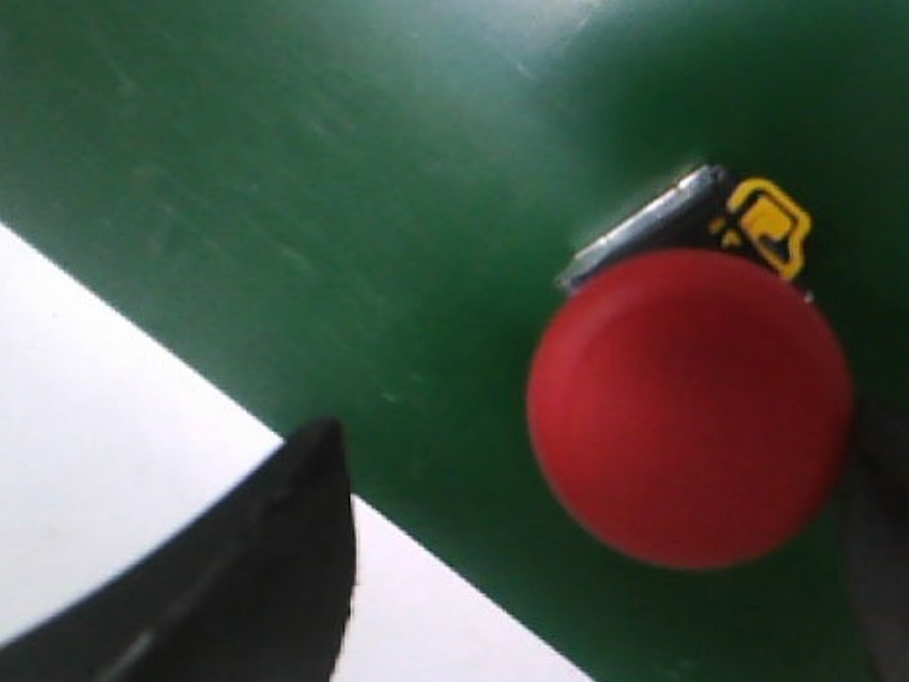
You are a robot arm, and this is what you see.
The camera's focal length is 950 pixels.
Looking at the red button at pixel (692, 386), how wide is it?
3.9 centimeters or so.

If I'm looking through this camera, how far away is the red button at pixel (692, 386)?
The red button at pixel (692, 386) sits about 11.1 centimeters away.

